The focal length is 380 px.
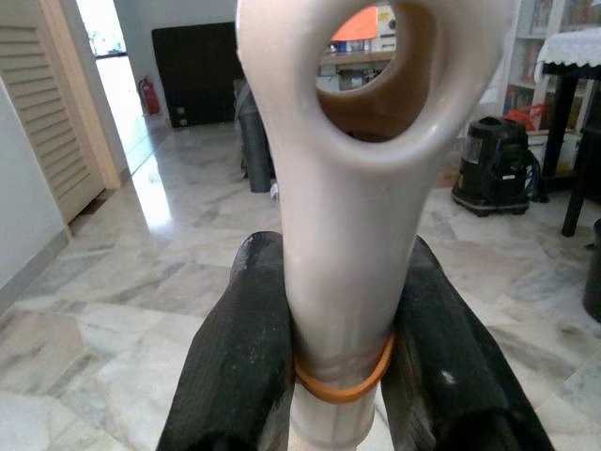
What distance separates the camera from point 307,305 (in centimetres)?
6.3

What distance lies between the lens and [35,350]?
1239 mm

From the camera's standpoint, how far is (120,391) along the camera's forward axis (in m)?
1.067

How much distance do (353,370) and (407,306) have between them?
0.050ft

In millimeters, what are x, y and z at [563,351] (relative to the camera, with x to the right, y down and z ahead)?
(736, 363, 1090)

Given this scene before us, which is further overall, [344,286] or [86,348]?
[86,348]

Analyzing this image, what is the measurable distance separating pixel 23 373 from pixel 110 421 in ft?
1.295

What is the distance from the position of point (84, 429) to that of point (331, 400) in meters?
1.169

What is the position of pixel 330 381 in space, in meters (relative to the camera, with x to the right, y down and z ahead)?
(0.005, 0.029, 0.072)

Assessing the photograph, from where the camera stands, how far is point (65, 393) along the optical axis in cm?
107.7

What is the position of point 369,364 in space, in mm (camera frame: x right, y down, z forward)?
(12, 26, 70)

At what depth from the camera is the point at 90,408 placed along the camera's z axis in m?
1.029

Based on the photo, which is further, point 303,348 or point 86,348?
point 86,348

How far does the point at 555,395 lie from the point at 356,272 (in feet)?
3.892

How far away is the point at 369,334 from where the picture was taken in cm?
6.6

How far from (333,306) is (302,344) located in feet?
0.040

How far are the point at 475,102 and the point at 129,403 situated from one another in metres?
1.198

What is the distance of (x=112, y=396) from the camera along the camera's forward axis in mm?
1054

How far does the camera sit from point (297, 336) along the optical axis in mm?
69

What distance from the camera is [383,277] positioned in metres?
0.060
